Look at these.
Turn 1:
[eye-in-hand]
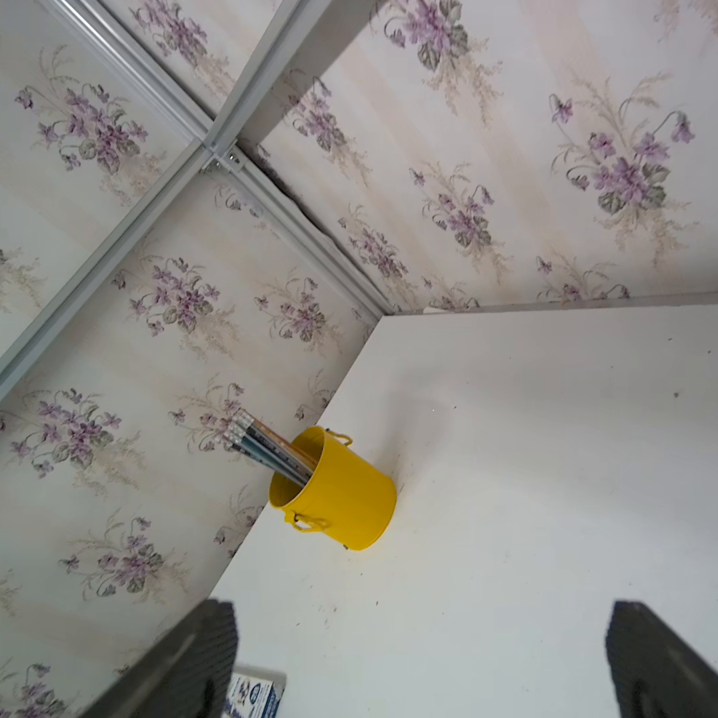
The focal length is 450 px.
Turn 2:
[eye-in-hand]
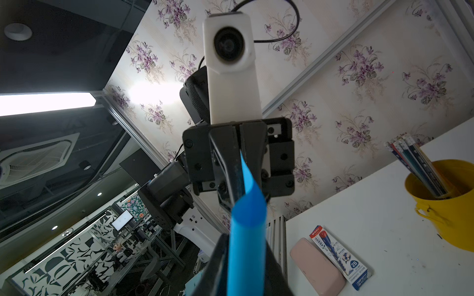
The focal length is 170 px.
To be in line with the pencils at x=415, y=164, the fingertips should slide 326 mm right.
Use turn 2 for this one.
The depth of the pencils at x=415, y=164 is 307 mm.
